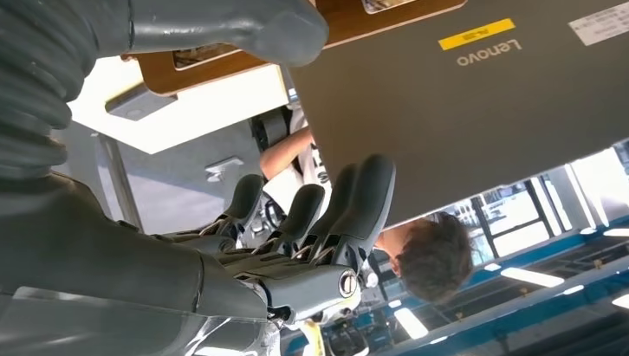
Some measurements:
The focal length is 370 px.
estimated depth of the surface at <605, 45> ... 320 mm
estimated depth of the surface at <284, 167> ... 1057 mm
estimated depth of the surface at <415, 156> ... 308 mm
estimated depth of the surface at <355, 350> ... 2012 mm
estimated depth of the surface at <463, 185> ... 294 mm
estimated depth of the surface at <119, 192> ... 1929 mm
